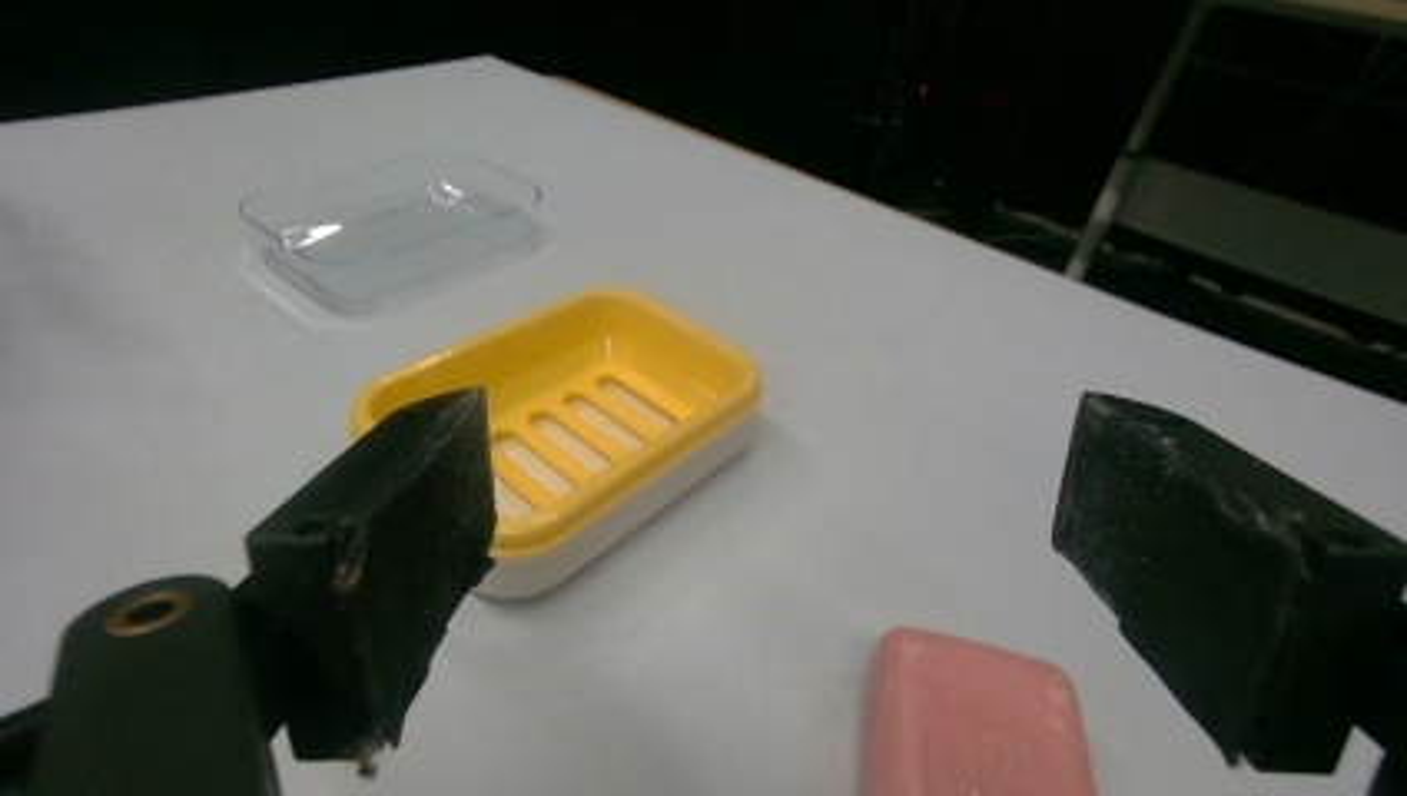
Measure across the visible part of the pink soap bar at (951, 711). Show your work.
True size ≈ 5.3 cm
Endpoints: (867, 711), (1076, 711)
Size in the image = 1076 - 867 = 209 px
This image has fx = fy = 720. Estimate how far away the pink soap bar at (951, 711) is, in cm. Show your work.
Depth = focal length × true size / size in the image = 720 × 5.3 / 209 = 18.3 cm
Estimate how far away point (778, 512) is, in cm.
26.7
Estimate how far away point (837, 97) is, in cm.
187.6
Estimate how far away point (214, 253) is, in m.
0.365
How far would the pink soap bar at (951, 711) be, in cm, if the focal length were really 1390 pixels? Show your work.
Depth = focal length × true size / size in the image = 1390 × 5.3 / 209 = 35.2 cm
